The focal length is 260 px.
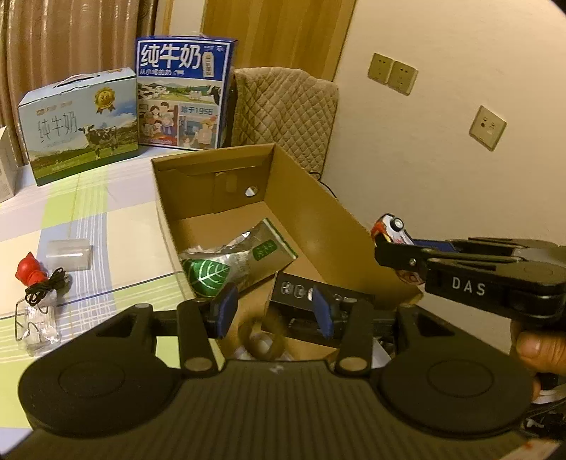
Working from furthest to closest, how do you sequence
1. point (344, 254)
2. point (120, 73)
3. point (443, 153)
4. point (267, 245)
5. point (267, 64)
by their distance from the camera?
point (267, 64) → point (443, 153) → point (120, 73) → point (267, 245) → point (344, 254)

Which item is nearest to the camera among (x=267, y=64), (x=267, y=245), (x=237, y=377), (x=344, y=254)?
(x=237, y=377)

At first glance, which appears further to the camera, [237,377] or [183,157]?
[183,157]

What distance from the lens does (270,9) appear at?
21.54 inches

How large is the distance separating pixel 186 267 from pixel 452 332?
0.30 m

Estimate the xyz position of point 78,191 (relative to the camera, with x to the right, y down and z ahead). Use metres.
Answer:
(-0.414, -0.071, 0.435)

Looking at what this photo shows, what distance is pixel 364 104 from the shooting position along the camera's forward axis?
30.71 inches

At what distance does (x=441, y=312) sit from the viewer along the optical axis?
0.71 meters

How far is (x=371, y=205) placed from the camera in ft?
2.88

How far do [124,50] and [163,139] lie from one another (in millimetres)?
883

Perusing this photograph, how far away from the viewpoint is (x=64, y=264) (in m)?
0.30

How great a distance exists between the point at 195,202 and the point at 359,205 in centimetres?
65.5

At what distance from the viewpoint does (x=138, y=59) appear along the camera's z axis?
1.462 ft

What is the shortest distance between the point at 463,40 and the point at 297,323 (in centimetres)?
76.4

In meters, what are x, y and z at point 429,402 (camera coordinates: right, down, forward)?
(0.034, 0.039, 0.041)

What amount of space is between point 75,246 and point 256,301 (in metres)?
0.29

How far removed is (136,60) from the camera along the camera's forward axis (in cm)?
44.6

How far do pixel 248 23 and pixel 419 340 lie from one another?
0.76 m

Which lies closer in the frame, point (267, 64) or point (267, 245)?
point (267, 245)

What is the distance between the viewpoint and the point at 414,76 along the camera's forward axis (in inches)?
23.48

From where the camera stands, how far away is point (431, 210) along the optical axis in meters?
0.69

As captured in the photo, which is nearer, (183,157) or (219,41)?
(183,157)

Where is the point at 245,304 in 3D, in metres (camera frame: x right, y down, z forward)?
(-0.044, 0.110, 0.353)
